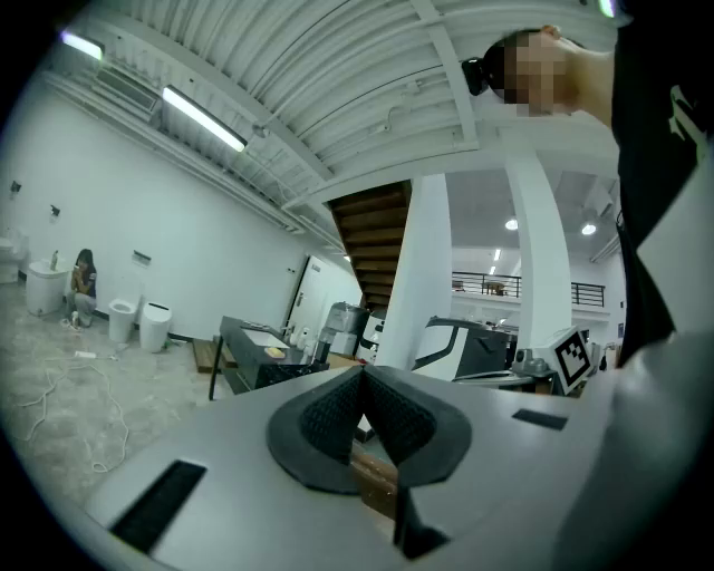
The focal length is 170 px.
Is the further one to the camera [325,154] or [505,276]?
[505,276]

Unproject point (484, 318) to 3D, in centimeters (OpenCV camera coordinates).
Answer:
(486.2, 130.2, 555.0)

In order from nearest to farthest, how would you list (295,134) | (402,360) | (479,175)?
1. (402,360)
2. (295,134)
3. (479,175)

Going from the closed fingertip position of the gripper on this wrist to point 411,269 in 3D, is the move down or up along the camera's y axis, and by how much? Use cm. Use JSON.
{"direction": "up", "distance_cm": 17.3}

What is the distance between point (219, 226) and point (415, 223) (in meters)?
2.997

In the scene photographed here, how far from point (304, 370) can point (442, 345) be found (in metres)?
1.001

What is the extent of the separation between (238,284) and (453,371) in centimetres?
333.8

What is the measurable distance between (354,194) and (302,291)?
7.885ft

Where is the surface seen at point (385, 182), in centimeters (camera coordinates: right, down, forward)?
(29.7, -113.3, 168.1)

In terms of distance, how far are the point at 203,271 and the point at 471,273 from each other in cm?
826.3

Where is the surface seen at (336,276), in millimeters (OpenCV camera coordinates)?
(-605, -238, 4563)

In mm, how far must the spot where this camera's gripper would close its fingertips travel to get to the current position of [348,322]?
2337

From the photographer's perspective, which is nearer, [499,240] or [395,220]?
[395,220]

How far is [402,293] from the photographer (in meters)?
1.216

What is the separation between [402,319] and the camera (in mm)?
1209

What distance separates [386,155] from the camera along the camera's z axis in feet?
5.089

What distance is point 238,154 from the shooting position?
1815mm

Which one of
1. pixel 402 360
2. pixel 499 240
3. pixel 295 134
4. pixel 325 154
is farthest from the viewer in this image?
pixel 499 240

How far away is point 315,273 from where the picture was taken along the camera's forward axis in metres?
3.988

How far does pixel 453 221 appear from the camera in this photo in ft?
13.565

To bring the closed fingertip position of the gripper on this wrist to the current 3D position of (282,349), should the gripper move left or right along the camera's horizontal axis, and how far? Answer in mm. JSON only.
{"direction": "left", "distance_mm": 530}

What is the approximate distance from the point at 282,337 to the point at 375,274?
6.690 feet

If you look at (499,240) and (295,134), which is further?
(499,240)

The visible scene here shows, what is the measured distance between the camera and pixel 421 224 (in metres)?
1.394

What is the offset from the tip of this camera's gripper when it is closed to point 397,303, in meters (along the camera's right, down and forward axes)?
(0.280, 0.088, 1.102)

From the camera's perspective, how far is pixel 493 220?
3.513m

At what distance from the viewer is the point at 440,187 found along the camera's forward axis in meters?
2.165
